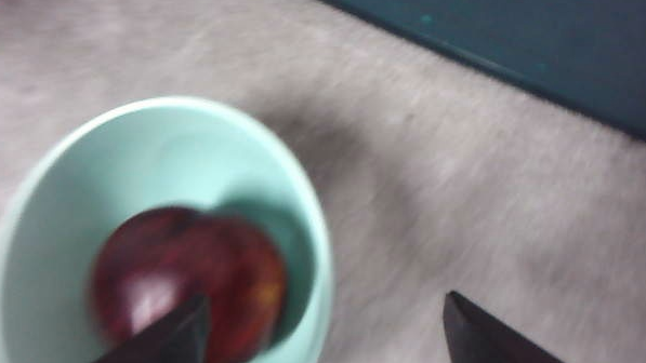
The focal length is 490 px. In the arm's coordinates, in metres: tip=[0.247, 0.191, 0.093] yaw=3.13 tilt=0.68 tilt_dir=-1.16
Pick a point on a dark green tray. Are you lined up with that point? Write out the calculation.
Dark green tray: pixel (555, 14)
Going straight down, the gripper lands at: (381, 311)
Offset right in the image ≈ 0.070 m
Offset up in the image ≈ 0.111 m
Image right, in the arm's axes = (cos(yaw), sin(yaw)) = (cos(3.13), sin(3.13)) = (-1.000, 0.012)
Image up, in the arm's axes = (-sin(yaw), cos(yaw)) = (-0.012, -1.000)
Move = offset right × image right + offset up × image up = 0.070 × (-1.000, 0.012) + 0.111 × (-0.012, -1.000) = (-0.071, -0.110) m
New position = tip + move = (0.247, 0.191) + (-0.071, -0.110) = (0.176, 0.081) m
Length of the move = √((-0.071)² + (-0.110)²) = 0.131 m
Lined up (within 0.02 m)? 0.131 ≥ 0.02, so no
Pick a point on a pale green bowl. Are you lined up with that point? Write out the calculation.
Pale green bowl: pixel (160, 150)
Going straight down, the gripper lands at: (381, 311)
Offset right in the image ≈ -0.074 m
Offset up in the image ≈ 0.056 m
Image right, in the arm's axes = (cos(yaw), sin(yaw)) = (cos(3.13), sin(3.13)) = (-1.000, 0.012)
Image up, in the arm's axes = (-sin(yaw), cos(yaw)) = (-0.012, -1.000)
Move = offset right × image right + offset up × image up = -0.074 × (-1.000, 0.012) + 0.056 × (-0.012, -1.000) = (0.073, -0.057) m
New position = tip + move = (0.247, 0.191) + (0.073, -0.057) = (0.320, 0.134) m
Length of the move = √(0.073² + (-0.057)²) = 0.093 m
Lined up (within 0.02 m)? 0.093 ≥ 0.02, so no
